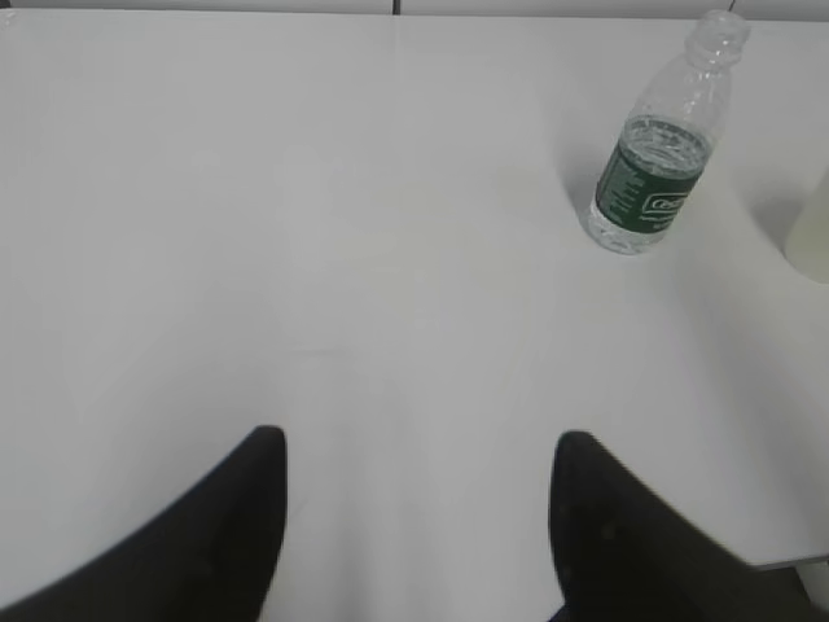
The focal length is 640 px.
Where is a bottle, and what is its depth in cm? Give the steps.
Pixel: (654, 149)
Edges: (632, 110), (713, 154)
Apparent size = √((713 - 632)² + (154 - 110)²) = 92 px
Physical size ≈ 5.9 cm
Depth = focal length · physical size / apparent size = 640 · 5.9 / 92 = 41.0 cm
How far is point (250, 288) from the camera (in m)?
0.423
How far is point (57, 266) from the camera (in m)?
0.421
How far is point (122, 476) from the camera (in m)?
0.337
